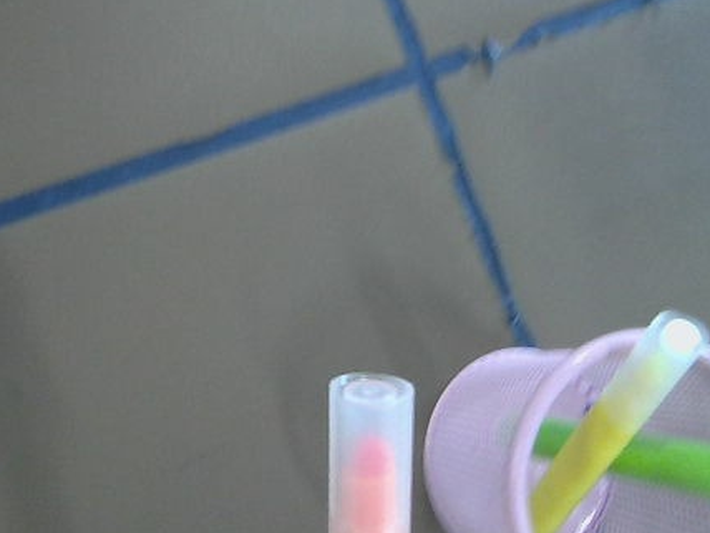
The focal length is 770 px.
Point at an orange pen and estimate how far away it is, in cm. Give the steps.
Location: (372, 405)
Edge pixels: (330, 488), (410, 490)
Size in the image = sqrt((410 - 330)^2 + (490 - 488)^2) = 80 px
Actual size ≈ 1.4 cm
Depth = focal length * actual size / size in the image = 770 * 1.4 / 80 = 13.5 cm
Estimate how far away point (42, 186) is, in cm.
31.0
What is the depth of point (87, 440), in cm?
29.4
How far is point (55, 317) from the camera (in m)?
0.301
